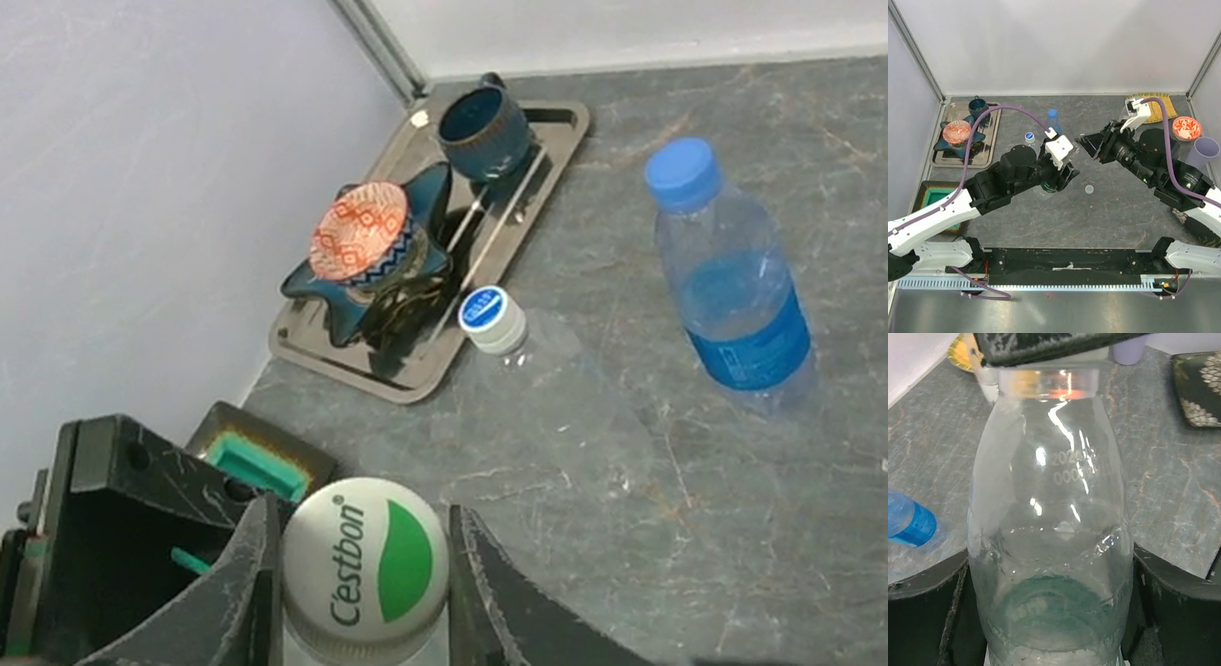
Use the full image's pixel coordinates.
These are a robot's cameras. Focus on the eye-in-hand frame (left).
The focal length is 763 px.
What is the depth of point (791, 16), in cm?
62.6
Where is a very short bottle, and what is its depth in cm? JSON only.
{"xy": [492, 319], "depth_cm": 40.0}
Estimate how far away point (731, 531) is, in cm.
48.9
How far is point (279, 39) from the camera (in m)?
0.831
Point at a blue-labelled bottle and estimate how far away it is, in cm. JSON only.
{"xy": [731, 295], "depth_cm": 40.8}
